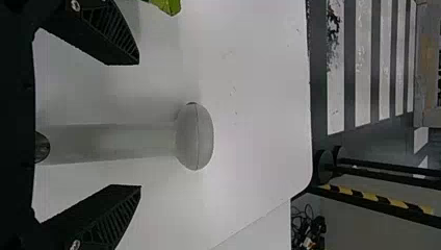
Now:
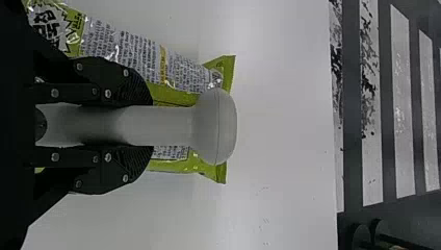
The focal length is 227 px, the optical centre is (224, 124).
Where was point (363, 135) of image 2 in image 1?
[328, 69]
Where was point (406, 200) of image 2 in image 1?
[362, 128]
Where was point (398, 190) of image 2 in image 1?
[357, 119]
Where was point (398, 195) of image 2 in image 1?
[356, 124]
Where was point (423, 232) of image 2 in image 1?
[374, 154]
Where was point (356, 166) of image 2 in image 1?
[321, 98]
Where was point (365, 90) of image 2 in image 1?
[330, 21]
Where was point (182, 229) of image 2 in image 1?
[136, 81]
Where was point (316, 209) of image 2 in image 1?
[290, 90]
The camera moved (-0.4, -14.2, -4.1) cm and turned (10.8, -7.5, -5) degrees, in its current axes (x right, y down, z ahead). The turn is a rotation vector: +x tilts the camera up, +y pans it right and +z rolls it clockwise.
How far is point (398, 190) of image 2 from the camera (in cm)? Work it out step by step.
Same point in image 1: (357, 119)
Lens distortion: small
With the camera's turn undone = (357, 119) rotated by (-10.8, 7.5, 5) degrees = (402, 178)
Disparity in y = 178 - 190 = -12 px
Pixels from centre = 178 - 124 = 54 px
Depth = (focal length × move down - pixels from centre × move ahead) / disparity = (227 × (-14.2) - 54 × (-4.1)) / (-12) = (-3223.4 - (-221.4)) / (-12) = -3002 / (-12) = 250.2 cm
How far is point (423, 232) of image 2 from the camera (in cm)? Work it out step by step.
Same point in image 1: (374, 154)
Lens distortion: small
With the camera's turn undone = (374, 154) rotated by (-10.8, 7.5, 5) degrees = (425, 222)
Disparity in y = 222 - 232 = -10 px
Pixels from centre = 222 - 124 = 98 px
Depth = (focal length × move down - pixels from centre × move ahead) / disparity = (227 × (-14.2) - 98 × (-4.1)) / (-10) = (-3223.4 - (-401.8)) / (-10) = -2821.6 / (-10) = 282.2 cm
